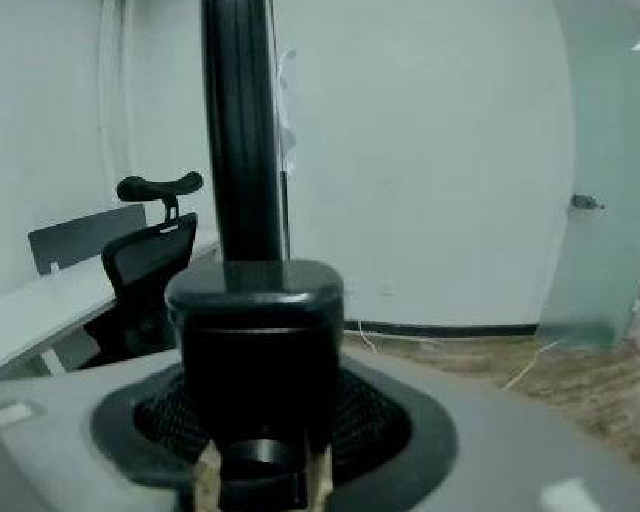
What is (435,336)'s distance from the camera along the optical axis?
1.589m

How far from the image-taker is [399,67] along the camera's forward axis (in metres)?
1.062

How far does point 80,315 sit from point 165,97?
1551 mm

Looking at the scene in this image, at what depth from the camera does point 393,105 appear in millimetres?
1143

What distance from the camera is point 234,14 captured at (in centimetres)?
5.4

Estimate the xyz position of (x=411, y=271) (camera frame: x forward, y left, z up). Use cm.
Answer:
(146.0, -56.9, -10.1)

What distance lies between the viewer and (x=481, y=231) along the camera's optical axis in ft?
4.330

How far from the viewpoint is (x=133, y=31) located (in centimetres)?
98.6

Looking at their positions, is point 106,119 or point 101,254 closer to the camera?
point 101,254

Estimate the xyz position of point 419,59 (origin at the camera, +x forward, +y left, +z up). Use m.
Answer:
(1.030, -0.604, 1.050)

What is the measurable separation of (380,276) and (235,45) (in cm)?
150.9

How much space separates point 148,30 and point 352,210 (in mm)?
2124

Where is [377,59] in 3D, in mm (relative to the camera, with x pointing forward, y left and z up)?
(1059, -369, 1068)

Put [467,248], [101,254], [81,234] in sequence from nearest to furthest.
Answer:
[101,254] → [81,234] → [467,248]

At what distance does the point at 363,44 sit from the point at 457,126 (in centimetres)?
69.5

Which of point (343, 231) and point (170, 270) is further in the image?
point (343, 231)

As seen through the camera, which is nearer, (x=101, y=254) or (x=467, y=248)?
(x=101, y=254)

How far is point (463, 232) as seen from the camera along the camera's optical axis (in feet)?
4.390

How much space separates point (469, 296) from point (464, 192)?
667 millimetres

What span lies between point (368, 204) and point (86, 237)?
5.474 feet

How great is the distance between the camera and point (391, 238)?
4.617 ft

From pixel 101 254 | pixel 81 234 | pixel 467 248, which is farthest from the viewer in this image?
pixel 467 248

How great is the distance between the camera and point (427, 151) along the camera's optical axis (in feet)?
3.967
